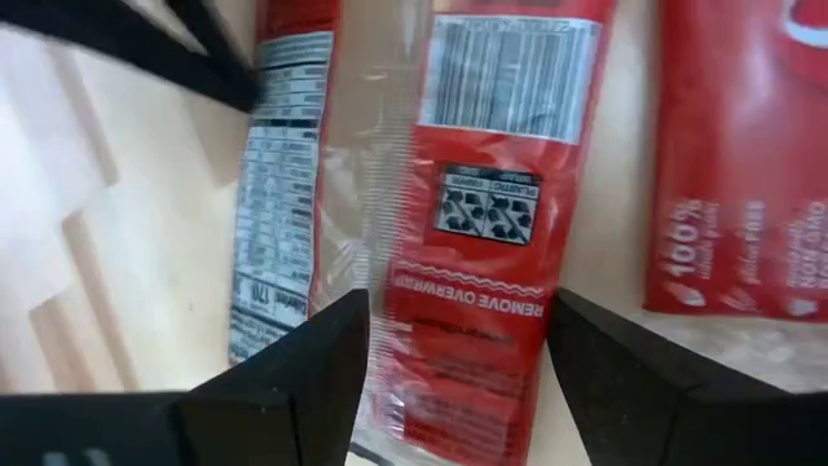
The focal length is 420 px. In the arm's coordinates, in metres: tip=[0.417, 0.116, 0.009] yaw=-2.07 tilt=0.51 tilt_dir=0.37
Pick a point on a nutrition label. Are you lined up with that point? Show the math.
Nutrition label: at (280, 166)
Where the gripper would land: (457, 306)
Gap right in the image ≈ -0.051 m
Gap up in the image ≈ 0.038 m
Image right, in the arm's axes = (cos(yaw), sin(yaw)) = (cos(-2.07), sin(-2.07)) = (-0.479, -0.878)
Image up, in the arm's axes = (-sin(yaw), cos(yaw)) = (0.878, -0.479)
Move = gap right × image right + gap up × image up = -0.051 × (-0.479, -0.878) + 0.038 × (0.878, -0.479) = (0.058, 0.027) m
Target = tip + move = (0.417, 0.116) + (0.058, 0.027) = (0.475, 0.143) m
Length of the move = √(0.058² + 0.027²) = 0.064 m
Lined up (within 0.02 m)? 0.064 ≥ 0.02, so no
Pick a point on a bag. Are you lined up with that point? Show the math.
Bag: at (740, 214)
Where the gripper would land: (457, 306)
Gap right in the image ≈ 0.060 m
Gap up in the image ≈ 0.025 m
Image right, in the arm's axes = (cos(yaw), sin(yaw)) = (cos(-2.07), sin(-2.07)) = (-0.479, -0.878)
Image up, in the arm's axes = (-sin(yaw), cos(yaw)) = (0.878, -0.479)
Move = gap right × image right + gap up × image up = 0.060 × (-0.479, -0.878) + 0.025 × (0.878, -0.479) = (-0.007, -0.065) m
Target = tip + move = (0.417, 0.116) + (-0.007, -0.065) = (0.410, 0.051) m
Length of the move = √((-0.007)² + (-0.065)²) = 0.065 m
Lined up (within 0.02 m)? 0.065 ≥ 0.02, so no
